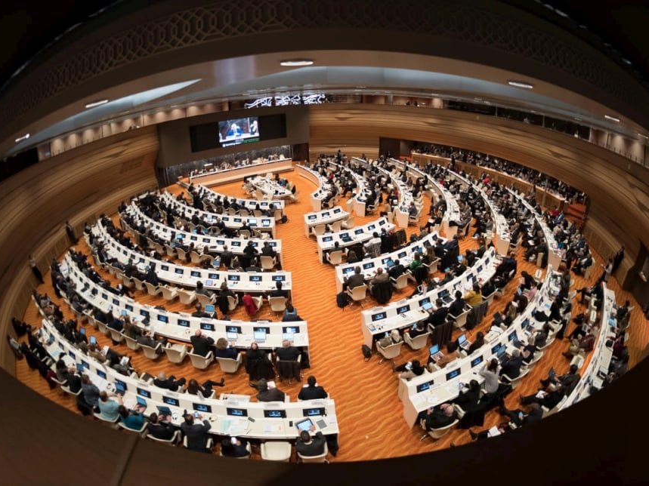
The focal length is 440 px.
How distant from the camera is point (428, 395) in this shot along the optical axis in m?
8.33

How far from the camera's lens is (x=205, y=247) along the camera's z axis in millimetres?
14939

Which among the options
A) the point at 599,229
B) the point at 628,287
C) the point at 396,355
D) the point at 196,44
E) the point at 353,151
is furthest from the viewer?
the point at 353,151

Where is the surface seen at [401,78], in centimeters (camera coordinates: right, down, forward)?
(161, -344, 915)

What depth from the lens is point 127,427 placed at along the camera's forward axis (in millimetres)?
7677

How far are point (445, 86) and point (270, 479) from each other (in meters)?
8.21

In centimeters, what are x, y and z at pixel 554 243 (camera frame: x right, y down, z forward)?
(774, 1, 1475)

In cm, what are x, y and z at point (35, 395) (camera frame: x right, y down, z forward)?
(-145, 76, 216)

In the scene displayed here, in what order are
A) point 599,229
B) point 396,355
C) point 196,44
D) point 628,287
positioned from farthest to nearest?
point 599,229
point 628,287
point 396,355
point 196,44

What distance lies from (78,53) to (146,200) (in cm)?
1791

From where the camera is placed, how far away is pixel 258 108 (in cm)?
2545

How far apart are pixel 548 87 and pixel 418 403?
628cm

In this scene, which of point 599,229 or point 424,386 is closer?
point 424,386

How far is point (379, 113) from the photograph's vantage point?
2705 cm

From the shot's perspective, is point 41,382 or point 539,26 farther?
point 41,382

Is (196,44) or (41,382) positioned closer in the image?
(196,44)

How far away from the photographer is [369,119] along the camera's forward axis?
27.5 metres

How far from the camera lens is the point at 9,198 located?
472 inches

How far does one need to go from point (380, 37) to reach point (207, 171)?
79.1 ft

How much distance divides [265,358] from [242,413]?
177 cm

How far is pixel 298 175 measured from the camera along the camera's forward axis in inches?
1062

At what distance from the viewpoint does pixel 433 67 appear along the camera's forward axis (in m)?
3.71

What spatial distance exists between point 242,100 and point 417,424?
66.4ft
